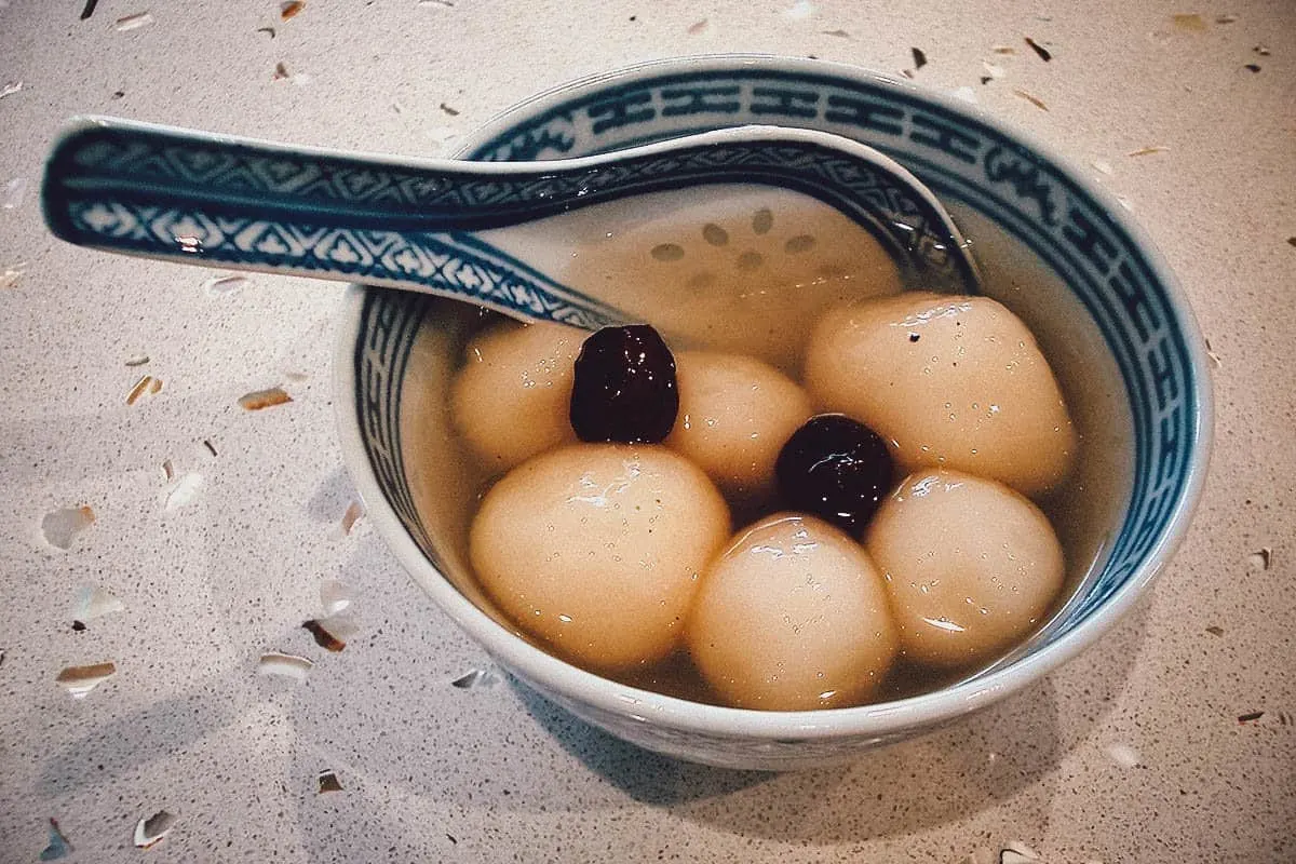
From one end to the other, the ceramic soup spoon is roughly 12.4 centimetres.
